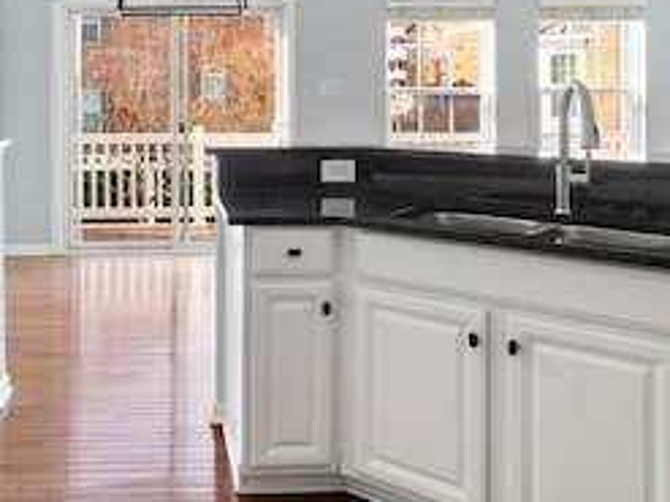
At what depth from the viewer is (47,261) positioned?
6.73m

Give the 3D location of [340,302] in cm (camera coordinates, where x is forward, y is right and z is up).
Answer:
(279, 1, -15)

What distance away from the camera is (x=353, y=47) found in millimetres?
7372

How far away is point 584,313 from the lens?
226 cm

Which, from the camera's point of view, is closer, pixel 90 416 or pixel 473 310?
pixel 473 310

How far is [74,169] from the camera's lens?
706 centimetres

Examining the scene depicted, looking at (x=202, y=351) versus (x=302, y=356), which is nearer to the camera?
(x=302, y=356)

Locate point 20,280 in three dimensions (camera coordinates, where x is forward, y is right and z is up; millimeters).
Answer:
(5993, -2169, -207)

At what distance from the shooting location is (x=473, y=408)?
2.49 metres

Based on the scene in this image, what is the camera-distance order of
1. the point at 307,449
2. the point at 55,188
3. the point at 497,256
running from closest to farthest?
1. the point at 497,256
2. the point at 307,449
3. the point at 55,188

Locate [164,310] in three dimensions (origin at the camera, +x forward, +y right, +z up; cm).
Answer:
(528, -102, -35)

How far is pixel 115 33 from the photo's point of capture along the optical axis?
23.1 feet

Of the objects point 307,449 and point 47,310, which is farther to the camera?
point 47,310

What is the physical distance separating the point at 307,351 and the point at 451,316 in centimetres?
51

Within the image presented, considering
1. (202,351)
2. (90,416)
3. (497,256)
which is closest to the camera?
(497,256)

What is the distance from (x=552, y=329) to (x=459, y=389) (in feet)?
1.08

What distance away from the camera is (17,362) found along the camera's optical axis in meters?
4.21

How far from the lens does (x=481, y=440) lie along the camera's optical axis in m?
2.49

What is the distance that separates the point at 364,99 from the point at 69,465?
4.96 metres

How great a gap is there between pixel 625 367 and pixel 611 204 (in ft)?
2.84

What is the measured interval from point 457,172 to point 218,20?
4.39 metres

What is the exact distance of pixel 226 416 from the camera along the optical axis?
3338mm

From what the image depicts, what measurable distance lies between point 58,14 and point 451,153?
4.64 metres
